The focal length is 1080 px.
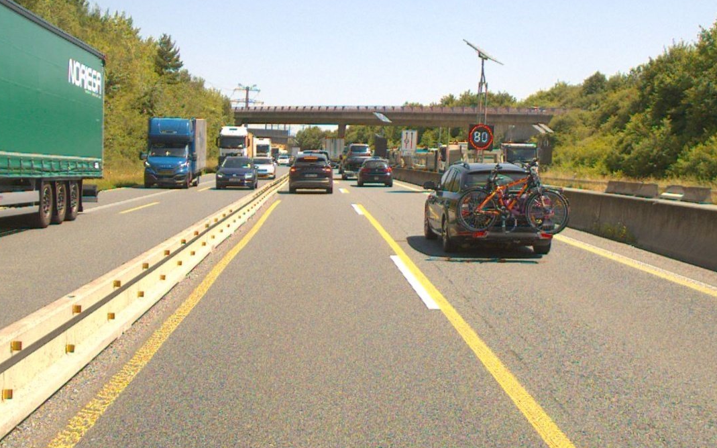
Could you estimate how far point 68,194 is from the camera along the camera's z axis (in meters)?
23.9

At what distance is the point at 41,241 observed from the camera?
62.1 feet

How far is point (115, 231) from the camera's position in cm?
2153

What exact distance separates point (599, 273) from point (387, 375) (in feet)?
26.1

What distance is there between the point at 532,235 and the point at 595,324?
18.9 feet

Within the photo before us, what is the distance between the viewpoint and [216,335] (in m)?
9.28

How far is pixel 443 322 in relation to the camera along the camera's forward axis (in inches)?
407

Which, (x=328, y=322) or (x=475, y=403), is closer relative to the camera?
(x=475, y=403)

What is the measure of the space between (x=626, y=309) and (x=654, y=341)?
6.81ft

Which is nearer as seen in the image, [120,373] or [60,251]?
[120,373]

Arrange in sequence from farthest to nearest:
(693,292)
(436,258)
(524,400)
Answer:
(436,258) > (693,292) > (524,400)

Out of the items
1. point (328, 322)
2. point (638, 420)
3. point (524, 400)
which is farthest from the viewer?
point (328, 322)

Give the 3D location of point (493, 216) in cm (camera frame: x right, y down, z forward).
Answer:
(206, -11, 1653)

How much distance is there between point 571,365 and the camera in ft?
27.4

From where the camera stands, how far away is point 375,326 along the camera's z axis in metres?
10.1

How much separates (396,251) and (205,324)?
8097mm

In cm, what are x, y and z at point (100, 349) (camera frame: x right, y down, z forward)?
(-192, 89, 808)

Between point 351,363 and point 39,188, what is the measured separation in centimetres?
1569

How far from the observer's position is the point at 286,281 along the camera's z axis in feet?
44.7

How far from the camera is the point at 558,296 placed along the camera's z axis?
1236cm

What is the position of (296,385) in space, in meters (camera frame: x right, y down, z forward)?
(-0.42, 1.03, 7.37)

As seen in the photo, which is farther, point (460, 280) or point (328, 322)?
point (460, 280)

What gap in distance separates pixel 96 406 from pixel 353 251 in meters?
11.2
